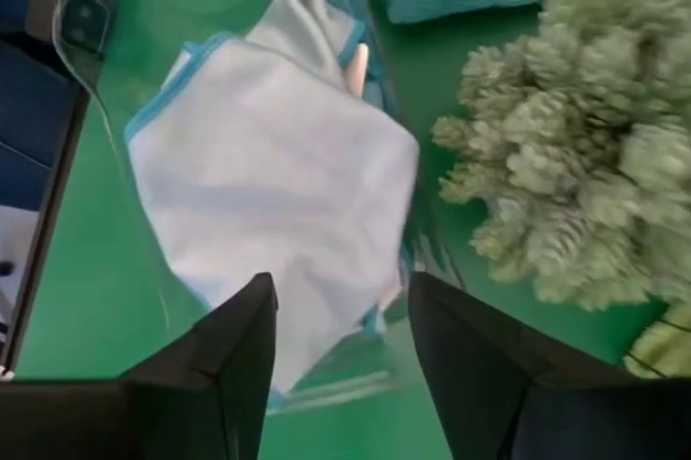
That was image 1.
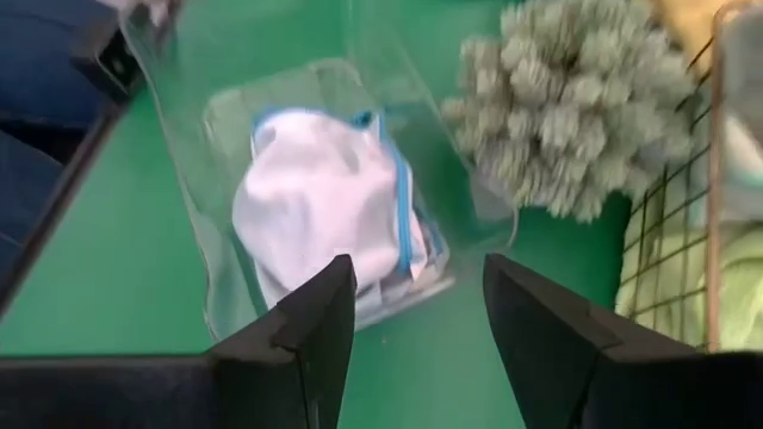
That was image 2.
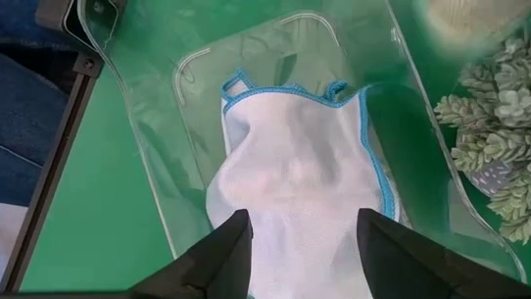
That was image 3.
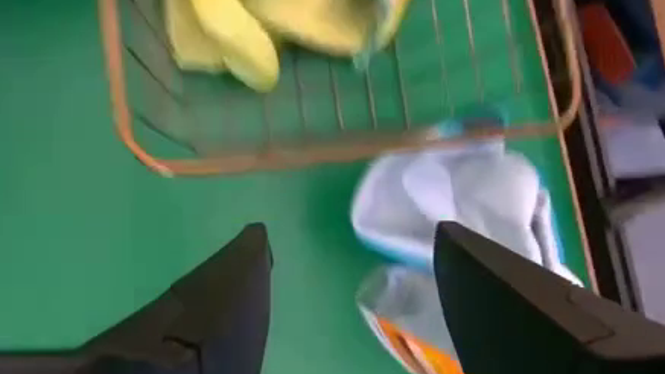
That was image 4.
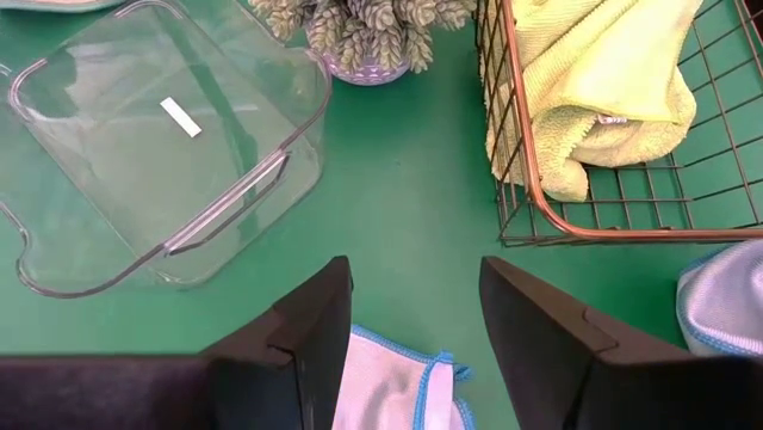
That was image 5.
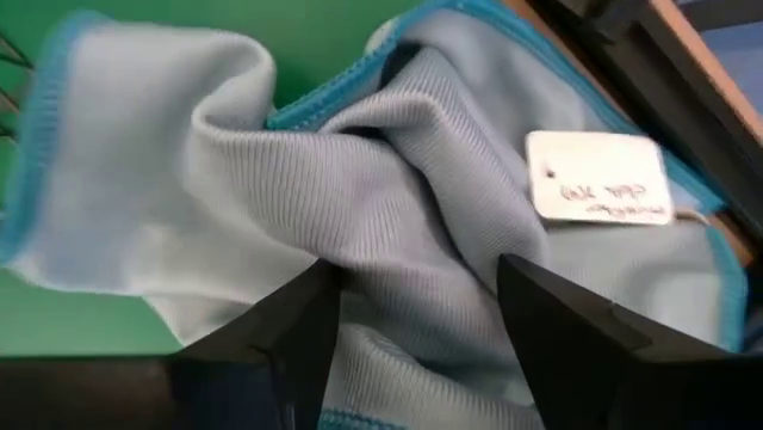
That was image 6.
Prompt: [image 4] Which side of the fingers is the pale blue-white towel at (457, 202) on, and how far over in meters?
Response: right: 0.071 m

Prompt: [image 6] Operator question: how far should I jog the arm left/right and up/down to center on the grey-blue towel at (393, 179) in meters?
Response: left: 0.007 m / up: 0.028 m

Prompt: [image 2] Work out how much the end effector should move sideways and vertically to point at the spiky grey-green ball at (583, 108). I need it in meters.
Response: right: 0.101 m / up: 0.037 m

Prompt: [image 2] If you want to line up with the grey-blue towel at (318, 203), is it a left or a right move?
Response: left

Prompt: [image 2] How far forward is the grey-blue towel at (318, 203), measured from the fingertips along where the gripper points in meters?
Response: 0.123 m

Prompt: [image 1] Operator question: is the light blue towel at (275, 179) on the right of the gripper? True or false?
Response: false

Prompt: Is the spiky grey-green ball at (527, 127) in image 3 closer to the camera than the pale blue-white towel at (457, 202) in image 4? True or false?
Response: true

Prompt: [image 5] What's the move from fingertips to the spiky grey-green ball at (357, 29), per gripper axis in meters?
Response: left: 0.026 m / up: 0.080 m / forward: 0.160 m

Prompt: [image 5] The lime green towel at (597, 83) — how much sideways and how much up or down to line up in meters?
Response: right: 0.111 m / up: 0.050 m

